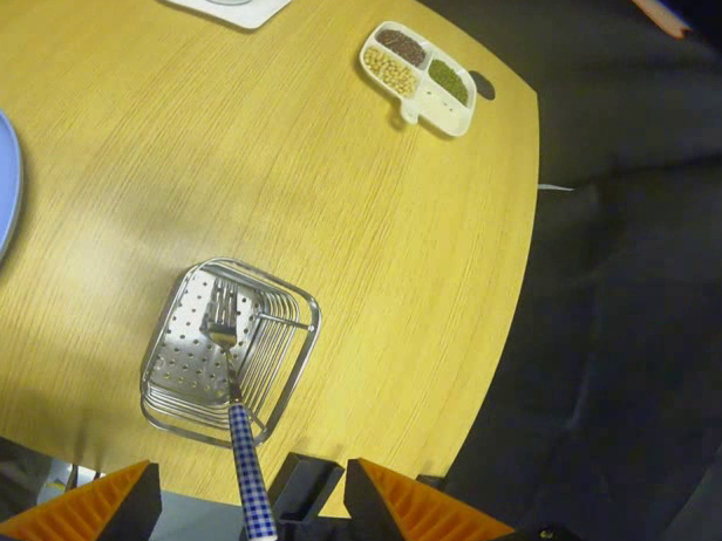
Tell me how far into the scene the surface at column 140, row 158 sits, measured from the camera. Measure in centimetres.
23.8cm, roughly.
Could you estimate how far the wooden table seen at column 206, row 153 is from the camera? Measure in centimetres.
26.6cm from the camera.
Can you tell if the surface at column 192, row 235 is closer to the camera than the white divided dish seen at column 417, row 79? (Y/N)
Y
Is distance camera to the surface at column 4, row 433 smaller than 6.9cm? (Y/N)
N
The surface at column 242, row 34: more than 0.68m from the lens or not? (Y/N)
N
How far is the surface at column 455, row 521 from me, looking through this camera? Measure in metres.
Around 0.090m.
